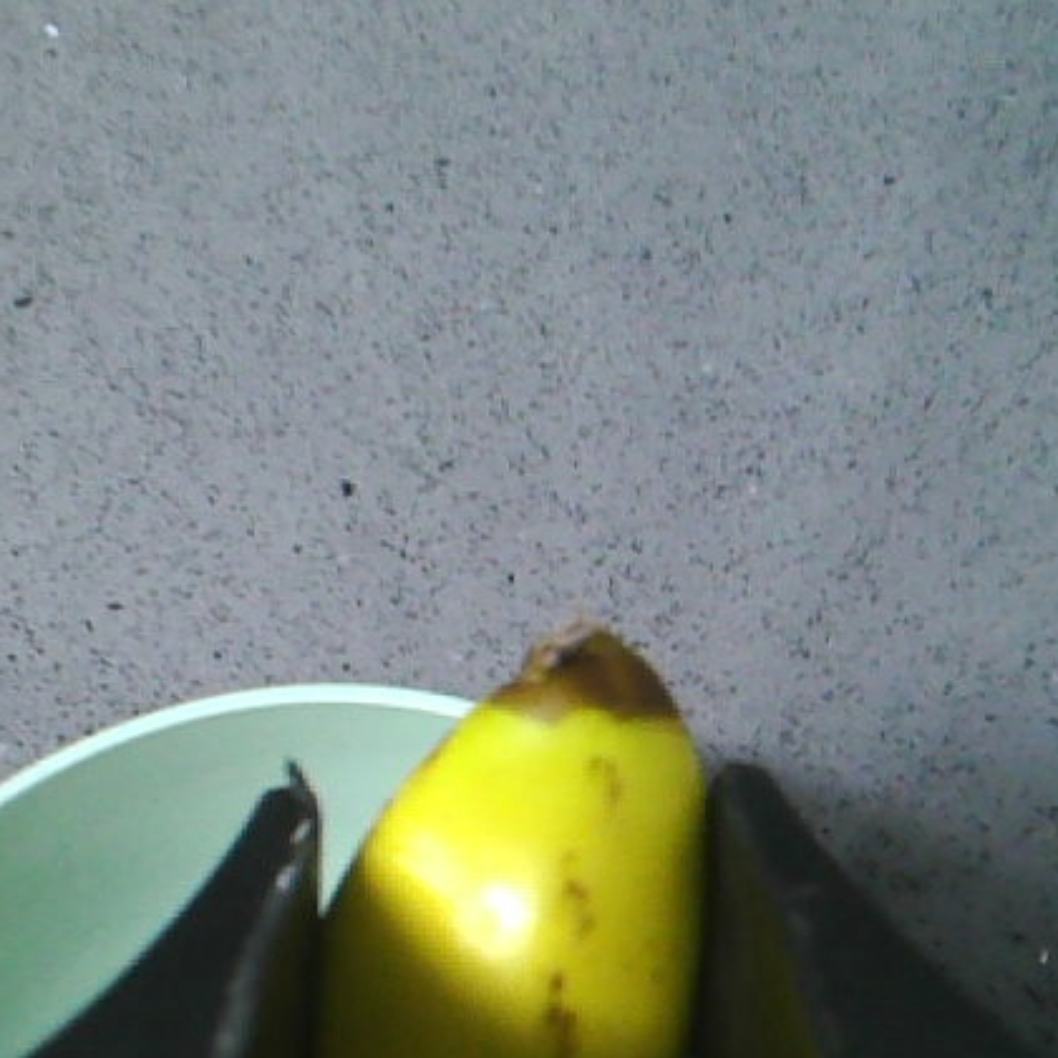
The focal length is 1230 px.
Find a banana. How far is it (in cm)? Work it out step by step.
Location: (515, 915)
Edge pixels: (343, 881), (699, 920)
Size in pixels = √((699 - 343)² + (920 - 881)²) = 358 px
Real size ≈ 2.8 cm
Depth = focal length × real size / size in pixels = 1230 × 2.8 / 358 = 9.6 cm
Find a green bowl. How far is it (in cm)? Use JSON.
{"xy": [26, 903], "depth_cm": 22.6}
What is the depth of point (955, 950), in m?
0.27
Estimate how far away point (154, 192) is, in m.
0.40
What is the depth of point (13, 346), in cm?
37.5
